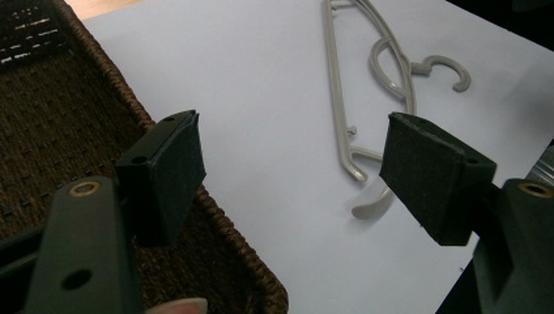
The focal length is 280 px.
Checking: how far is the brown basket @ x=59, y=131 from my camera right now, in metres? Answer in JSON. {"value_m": 0.26}
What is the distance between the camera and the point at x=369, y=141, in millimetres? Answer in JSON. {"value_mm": 297}
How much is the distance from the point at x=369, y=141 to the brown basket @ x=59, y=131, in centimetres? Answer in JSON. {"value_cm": 30}
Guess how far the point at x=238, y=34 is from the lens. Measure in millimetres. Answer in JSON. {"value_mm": 377}
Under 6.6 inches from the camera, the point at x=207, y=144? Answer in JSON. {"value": false}
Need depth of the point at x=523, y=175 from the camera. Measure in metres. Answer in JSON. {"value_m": 0.29}
